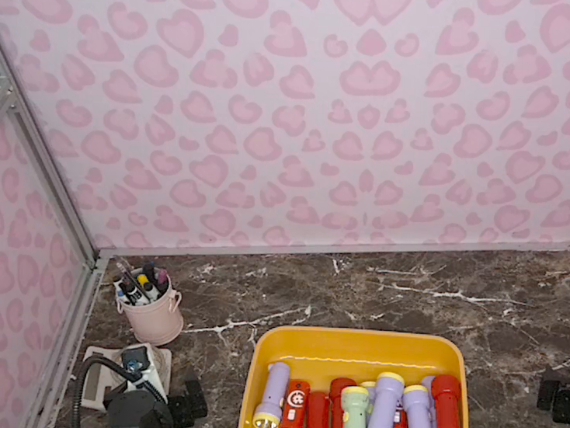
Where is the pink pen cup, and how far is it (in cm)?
(156, 322), 105.5 cm
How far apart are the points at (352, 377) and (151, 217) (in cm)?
55.6
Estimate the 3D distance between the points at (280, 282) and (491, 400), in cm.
47.2
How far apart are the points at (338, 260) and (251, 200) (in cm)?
21.6
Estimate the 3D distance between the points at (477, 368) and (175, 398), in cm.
52.7
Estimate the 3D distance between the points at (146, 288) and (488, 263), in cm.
67.9
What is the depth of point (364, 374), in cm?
101.4
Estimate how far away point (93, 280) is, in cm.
121.8
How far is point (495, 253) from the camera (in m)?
1.230
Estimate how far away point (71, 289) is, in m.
1.227
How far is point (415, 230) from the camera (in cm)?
123.4
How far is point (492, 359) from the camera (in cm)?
105.9
